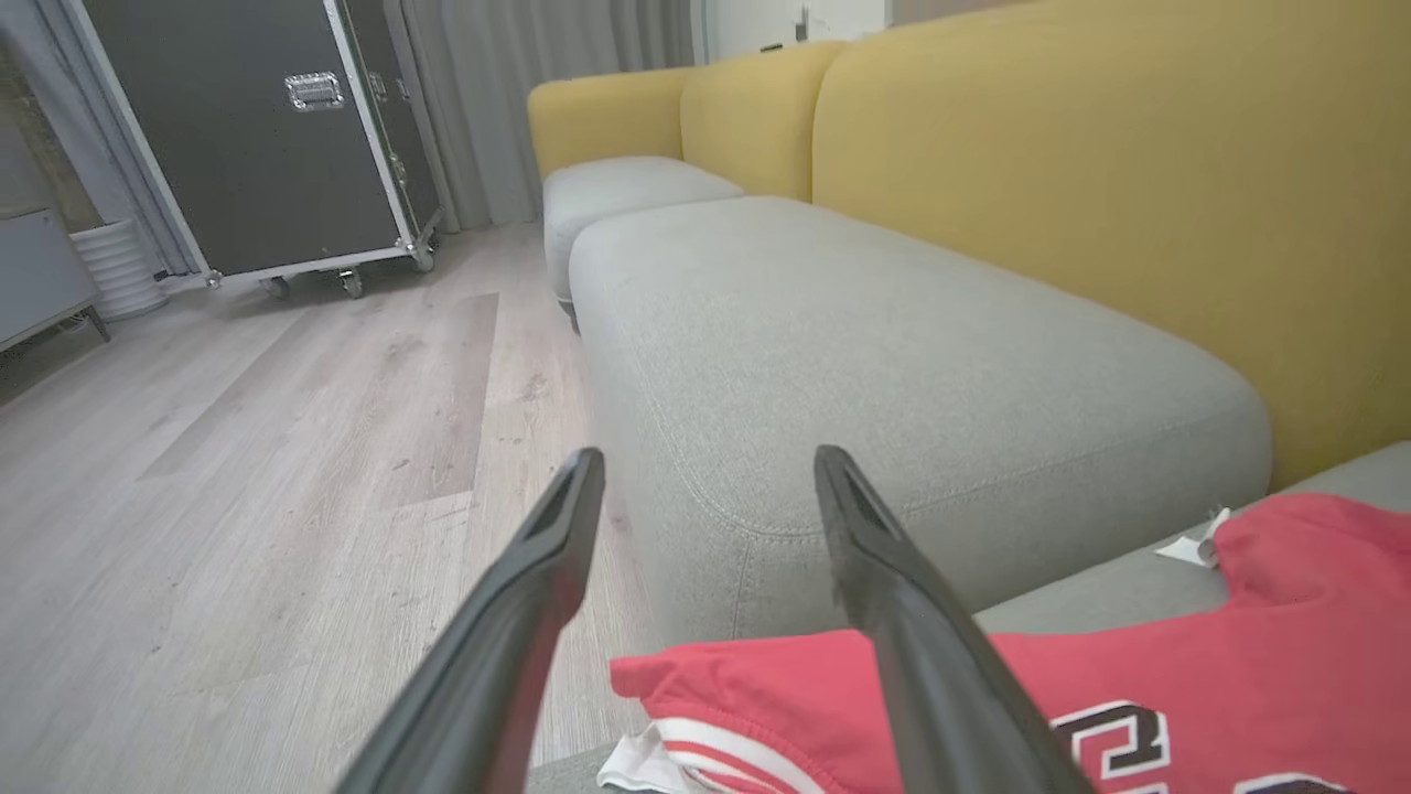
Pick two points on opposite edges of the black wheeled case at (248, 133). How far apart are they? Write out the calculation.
Actual size ~ 75.5 cm
Edge pixels: (150, 173), (377, 83)
Apparent size = sqrt((377 - 150)**2 + (173 - 83)**2) = 244 px
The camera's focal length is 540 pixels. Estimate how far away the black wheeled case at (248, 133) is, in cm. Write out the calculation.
Depth = focal length * actual size / apparent size = 540 * 75.5 / 244 = 167.1 cm
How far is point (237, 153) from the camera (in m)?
1.652
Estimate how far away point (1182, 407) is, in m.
0.439
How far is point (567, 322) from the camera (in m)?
1.606
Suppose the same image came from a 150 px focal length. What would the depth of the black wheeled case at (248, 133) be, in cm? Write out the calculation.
Depth = focal length * actual size / apparent size = 150 * 75.5 / 244 = 46.4 cm
